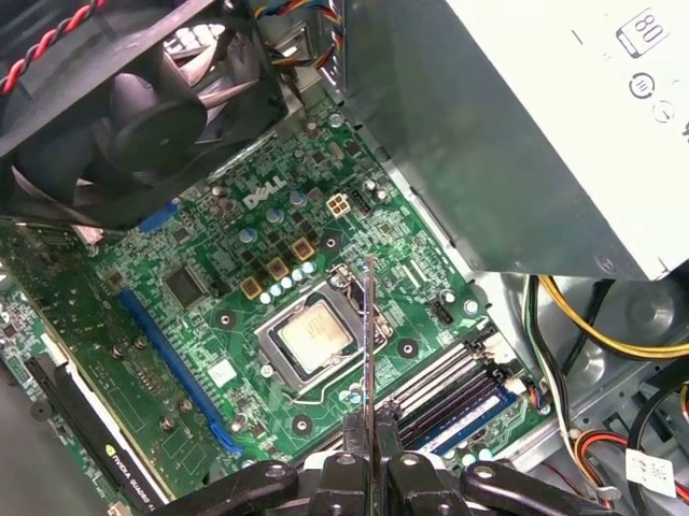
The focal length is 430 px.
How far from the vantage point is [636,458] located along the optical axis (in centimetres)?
18.1

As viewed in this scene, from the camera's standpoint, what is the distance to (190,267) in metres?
0.246

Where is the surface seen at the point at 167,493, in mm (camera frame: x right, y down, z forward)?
(-72, 95, 174)

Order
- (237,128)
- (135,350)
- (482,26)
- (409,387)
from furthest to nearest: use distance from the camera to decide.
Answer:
1. (409,387)
2. (135,350)
3. (237,128)
4. (482,26)

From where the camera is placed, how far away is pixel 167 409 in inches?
8.15

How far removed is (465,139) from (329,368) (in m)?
0.147

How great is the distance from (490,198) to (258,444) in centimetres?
18.6

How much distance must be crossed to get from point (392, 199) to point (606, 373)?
0.166 m

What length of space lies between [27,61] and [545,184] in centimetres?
13.4

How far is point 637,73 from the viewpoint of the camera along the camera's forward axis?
0.340ft

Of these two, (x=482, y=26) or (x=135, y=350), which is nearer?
(x=482, y=26)

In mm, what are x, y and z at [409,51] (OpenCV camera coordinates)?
(22, -71, 141)

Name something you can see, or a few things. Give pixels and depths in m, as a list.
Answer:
- seated stick (468, 413): 0.228 m

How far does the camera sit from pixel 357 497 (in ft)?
0.276

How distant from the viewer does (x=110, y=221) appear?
0.576 feet

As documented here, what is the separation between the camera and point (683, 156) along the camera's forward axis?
103 millimetres

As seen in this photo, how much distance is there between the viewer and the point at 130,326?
8.89 inches

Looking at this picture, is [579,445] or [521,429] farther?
[521,429]
